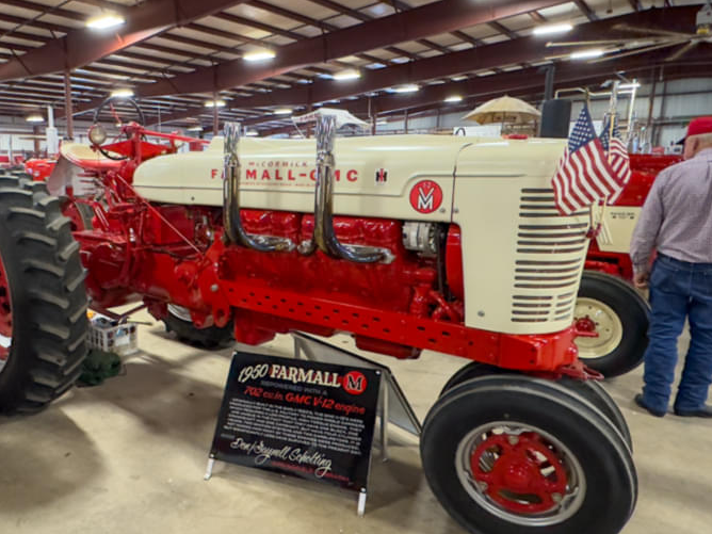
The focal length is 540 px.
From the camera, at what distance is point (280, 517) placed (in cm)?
206

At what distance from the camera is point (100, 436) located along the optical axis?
2.61 meters

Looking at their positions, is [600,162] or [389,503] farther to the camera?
[389,503]

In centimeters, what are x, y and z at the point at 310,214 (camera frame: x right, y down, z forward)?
(-20, -22, 231)

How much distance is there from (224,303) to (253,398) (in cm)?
48

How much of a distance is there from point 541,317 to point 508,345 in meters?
0.15

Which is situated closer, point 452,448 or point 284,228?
point 452,448

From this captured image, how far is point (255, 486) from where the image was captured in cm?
226

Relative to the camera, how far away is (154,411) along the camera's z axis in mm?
2912

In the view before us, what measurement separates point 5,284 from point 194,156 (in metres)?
1.22

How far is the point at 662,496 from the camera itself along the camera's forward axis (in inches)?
93.3

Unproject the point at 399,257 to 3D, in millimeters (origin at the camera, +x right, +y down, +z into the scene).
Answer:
(165, -36, 2121)

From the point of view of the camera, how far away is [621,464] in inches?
69.3

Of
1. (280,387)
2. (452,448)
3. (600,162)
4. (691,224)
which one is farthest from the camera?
(691,224)

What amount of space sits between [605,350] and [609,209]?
1400 millimetres

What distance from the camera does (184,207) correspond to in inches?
112

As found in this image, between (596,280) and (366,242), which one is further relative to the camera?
(596,280)

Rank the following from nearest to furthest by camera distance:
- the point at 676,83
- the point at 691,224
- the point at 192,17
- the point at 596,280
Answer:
the point at 691,224
the point at 596,280
the point at 192,17
the point at 676,83

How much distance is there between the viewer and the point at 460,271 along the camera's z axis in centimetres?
198

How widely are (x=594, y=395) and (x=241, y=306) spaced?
60.5 inches

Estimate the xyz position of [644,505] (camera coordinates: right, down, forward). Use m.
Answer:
(1.20, 1.00, 2.29)

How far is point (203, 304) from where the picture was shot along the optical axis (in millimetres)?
2640

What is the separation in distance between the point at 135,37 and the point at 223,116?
12935 mm
